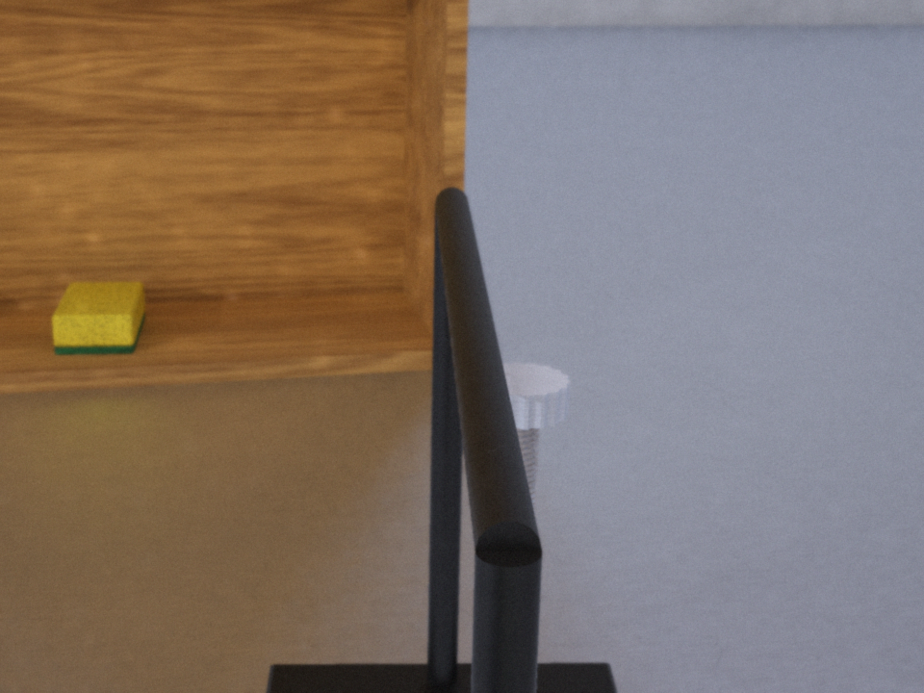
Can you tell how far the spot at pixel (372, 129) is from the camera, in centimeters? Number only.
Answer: 117.9
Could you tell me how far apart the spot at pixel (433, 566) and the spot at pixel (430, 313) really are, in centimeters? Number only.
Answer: 49.8
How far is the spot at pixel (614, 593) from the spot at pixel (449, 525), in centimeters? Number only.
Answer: 17.1
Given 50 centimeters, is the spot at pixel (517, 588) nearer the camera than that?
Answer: yes
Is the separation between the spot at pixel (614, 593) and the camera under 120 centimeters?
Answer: yes
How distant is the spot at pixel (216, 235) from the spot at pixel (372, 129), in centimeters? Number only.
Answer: 15.4
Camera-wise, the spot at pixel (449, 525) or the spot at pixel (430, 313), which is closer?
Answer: spot at pixel (449, 525)
